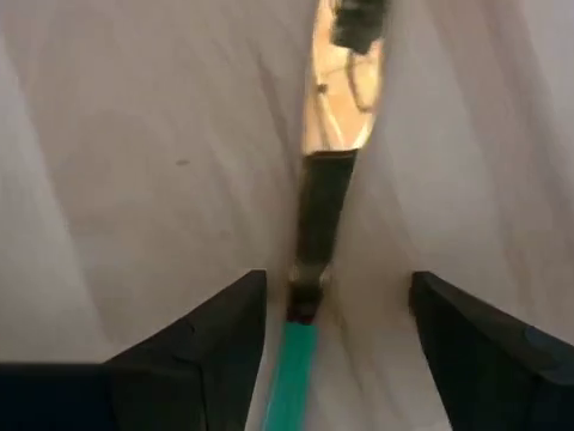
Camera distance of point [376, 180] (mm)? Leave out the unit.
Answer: 104
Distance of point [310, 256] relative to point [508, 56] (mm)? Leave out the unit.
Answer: 74
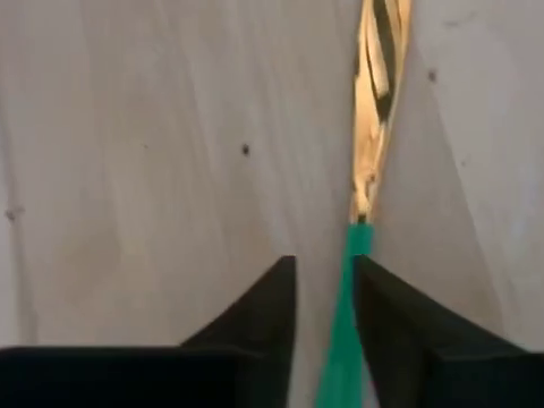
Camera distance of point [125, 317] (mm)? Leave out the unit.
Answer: 158
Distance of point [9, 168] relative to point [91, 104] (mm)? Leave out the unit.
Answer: 50
